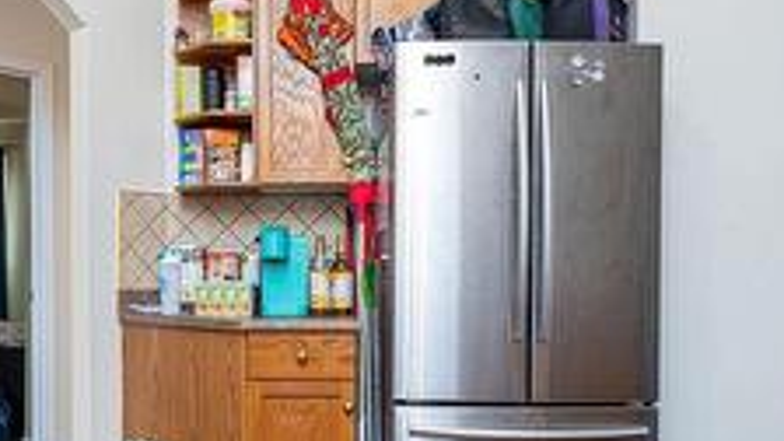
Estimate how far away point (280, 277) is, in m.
3.26
